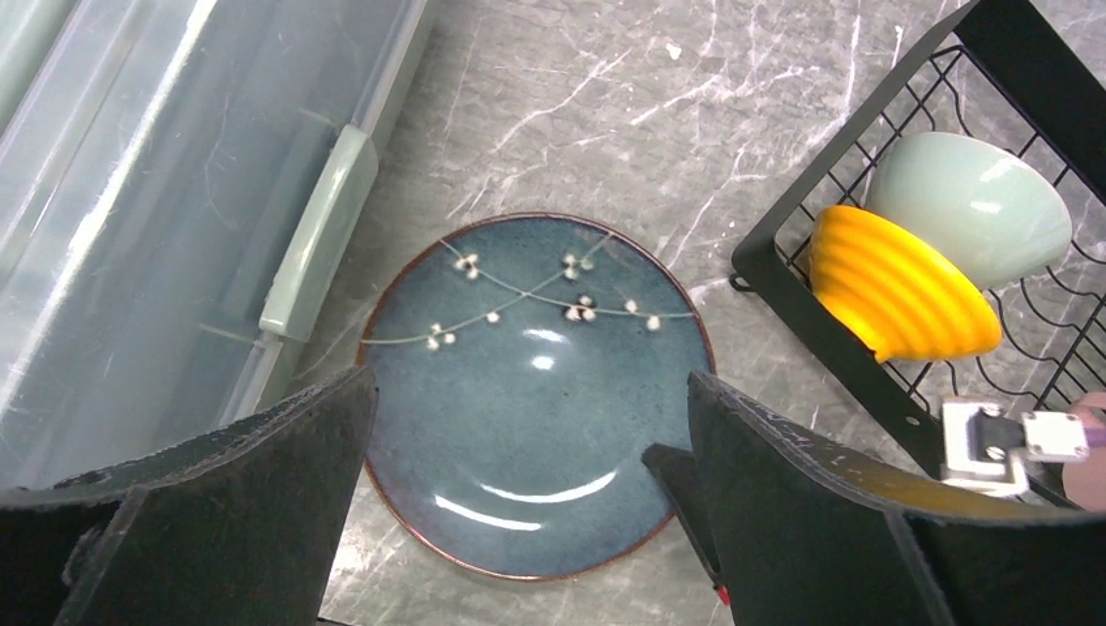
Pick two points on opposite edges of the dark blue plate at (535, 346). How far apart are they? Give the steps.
True size ≈ 21.5 cm
Opposite edges: (475, 569), (578, 218)
Size in pixels = √((578 - 475)² + (569 - 218)²) = 366 px
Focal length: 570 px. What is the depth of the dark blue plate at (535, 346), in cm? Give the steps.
Depth = focal length × true size / size in pixels = 570 × 21.5 / 366 = 33.5 cm
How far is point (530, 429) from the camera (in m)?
0.35
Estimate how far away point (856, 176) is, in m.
0.43
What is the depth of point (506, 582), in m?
0.35
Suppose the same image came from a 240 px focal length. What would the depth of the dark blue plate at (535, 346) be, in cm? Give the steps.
Depth = focal length × true size / size in pixels = 240 × 21.5 / 366 = 14.1 cm
